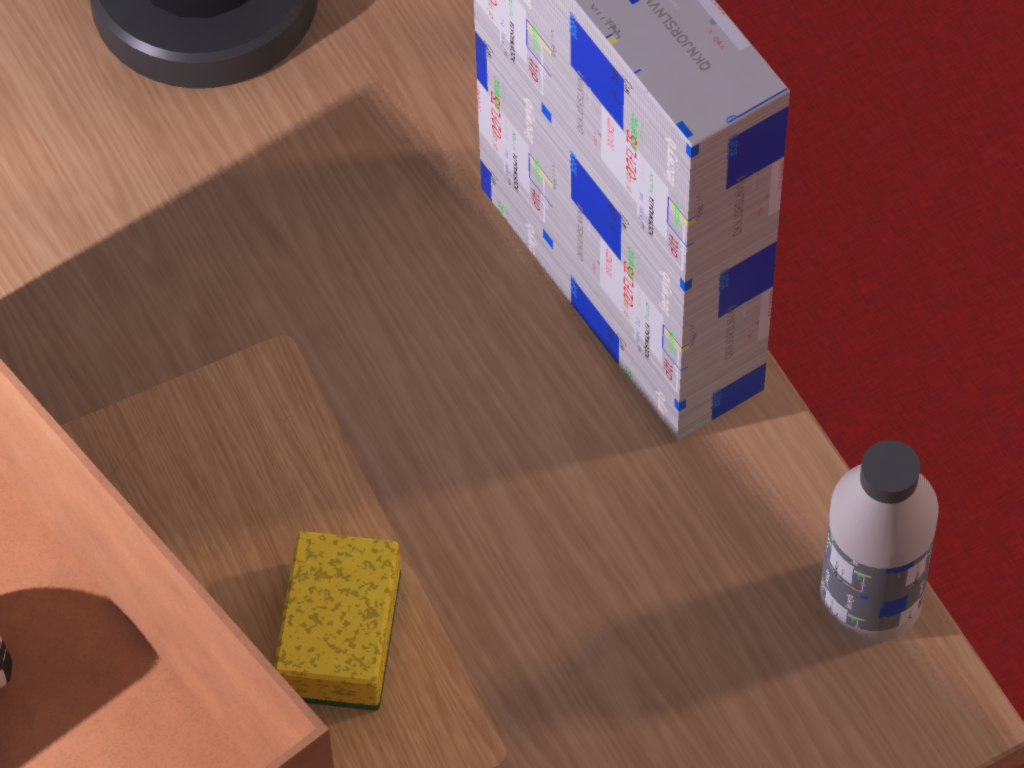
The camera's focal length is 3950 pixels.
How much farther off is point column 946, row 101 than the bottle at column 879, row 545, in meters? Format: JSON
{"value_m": 1.13}
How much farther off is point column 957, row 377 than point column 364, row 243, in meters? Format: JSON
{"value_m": 0.79}
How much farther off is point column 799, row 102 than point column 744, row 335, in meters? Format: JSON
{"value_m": 1.04}
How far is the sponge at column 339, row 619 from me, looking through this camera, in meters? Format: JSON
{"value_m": 2.10}
